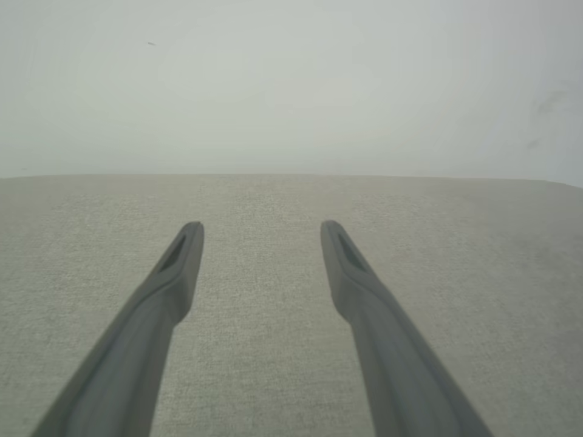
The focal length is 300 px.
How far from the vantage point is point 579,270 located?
1.067 ft

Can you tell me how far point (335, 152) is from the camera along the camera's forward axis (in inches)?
25.45

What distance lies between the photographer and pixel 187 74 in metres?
0.509

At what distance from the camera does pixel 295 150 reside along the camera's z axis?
0.625m

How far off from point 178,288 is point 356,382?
163mm

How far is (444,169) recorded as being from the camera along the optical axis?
0.728 m

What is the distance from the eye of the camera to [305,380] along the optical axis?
7.60 inches

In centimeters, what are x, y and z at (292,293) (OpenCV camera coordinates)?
(0.0, 6.1, 25.2)

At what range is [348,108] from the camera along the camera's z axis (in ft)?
1.967

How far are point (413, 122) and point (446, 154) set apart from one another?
12.8 cm

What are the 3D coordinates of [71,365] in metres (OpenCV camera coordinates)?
(-0.140, 0.094, 0.181)

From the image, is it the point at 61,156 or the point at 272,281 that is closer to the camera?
the point at 272,281

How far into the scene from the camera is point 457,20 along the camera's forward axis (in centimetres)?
54.8

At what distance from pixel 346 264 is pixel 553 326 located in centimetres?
27.9

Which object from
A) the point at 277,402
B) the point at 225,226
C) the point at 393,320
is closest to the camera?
the point at 393,320

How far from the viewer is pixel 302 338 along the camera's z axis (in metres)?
0.218

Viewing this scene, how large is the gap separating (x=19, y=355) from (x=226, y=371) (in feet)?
0.453

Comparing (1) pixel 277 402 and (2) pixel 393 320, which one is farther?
(1) pixel 277 402

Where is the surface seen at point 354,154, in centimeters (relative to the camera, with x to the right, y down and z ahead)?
(13.6, -14.2, 65.8)

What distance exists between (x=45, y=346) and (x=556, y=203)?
2.112 ft

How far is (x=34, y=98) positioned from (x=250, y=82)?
38.3 centimetres

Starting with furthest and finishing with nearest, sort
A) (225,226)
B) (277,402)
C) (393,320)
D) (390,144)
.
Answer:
(390,144)
(225,226)
(277,402)
(393,320)

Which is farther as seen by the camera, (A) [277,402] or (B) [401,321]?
(A) [277,402]
